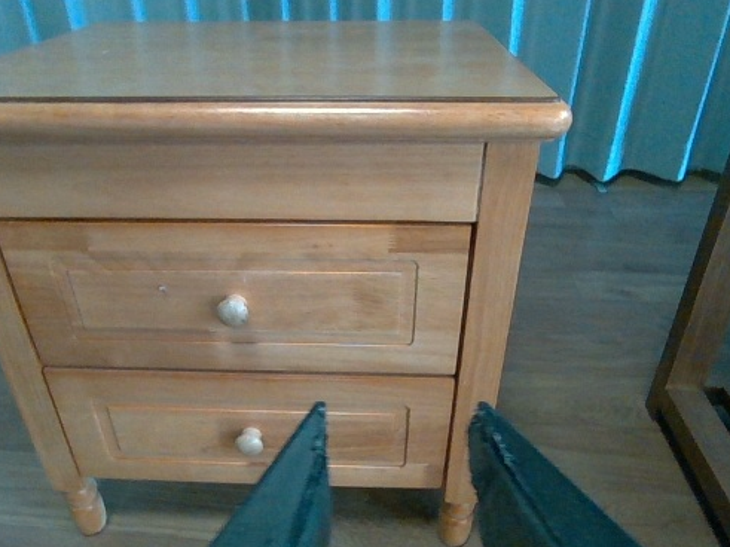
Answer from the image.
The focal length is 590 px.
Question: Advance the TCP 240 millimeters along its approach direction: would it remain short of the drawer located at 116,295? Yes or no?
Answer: yes

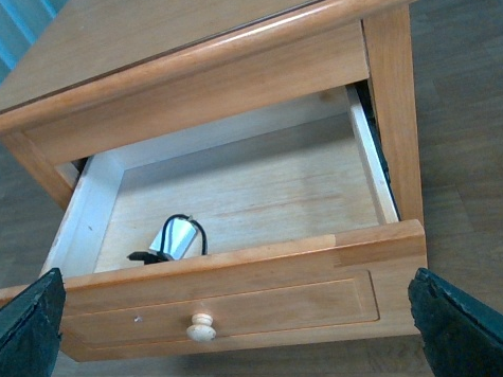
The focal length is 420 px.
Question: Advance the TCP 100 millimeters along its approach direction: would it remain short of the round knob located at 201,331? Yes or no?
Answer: yes

